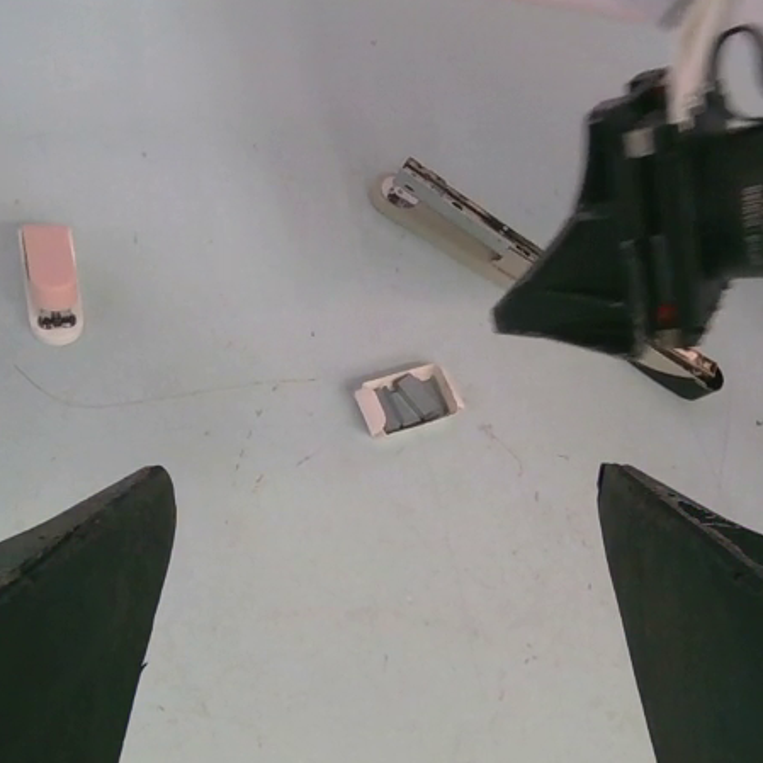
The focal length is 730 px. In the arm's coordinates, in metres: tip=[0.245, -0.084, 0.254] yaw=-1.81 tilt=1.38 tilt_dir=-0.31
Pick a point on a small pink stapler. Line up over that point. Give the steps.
Small pink stapler: at (46, 240)
Going straight down, the gripper lands at: (225, 652)
Error right in the picture ≈ -0.118 m
Error up in the picture ≈ 0.197 m
Picture right, in the arm's axes = (cos(yaw), sin(yaw)) = (cos(-1.81), sin(-1.81)) = (-0.237, -0.972)
Picture up, in the arm's axes = (-sin(yaw), cos(yaw)) = (0.972, -0.237)
Move = error right × picture right + error up × picture up = -0.118 × (-0.237, -0.972) + 0.197 × (0.972, -0.237) = (0.219, 0.068) m
Goal = tip + move = (0.245, -0.084) + (0.219, 0.068) = (0.464, -0.016) m
Length of the move = √(0.219² + 0.068²) = 0.229 m
Lined up already (within 0.02 m)? 0.229 ≥ 0.02, so no
